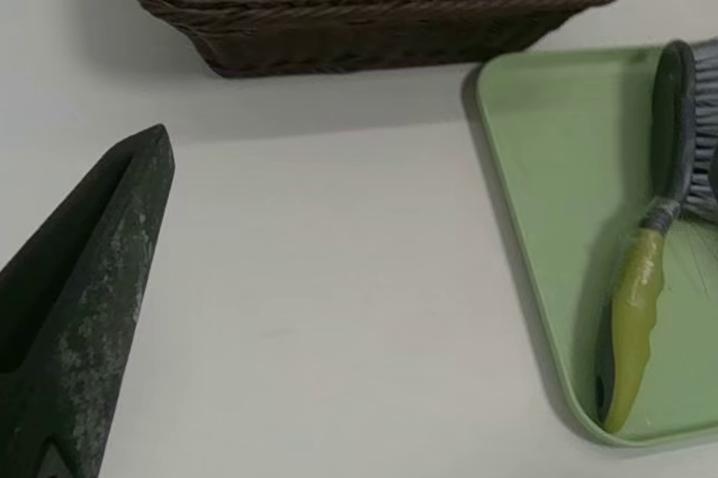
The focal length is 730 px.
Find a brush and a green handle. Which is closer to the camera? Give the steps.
Brush: pixel (717, 77), depth ≈ 46.7 cm
Green handle: pixel (642, 279), depth ≈ 40.5 cm
Depths: 40.5 < 46.7
Answer: green handle
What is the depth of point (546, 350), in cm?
41.1
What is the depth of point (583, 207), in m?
0.461
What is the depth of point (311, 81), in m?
0.496
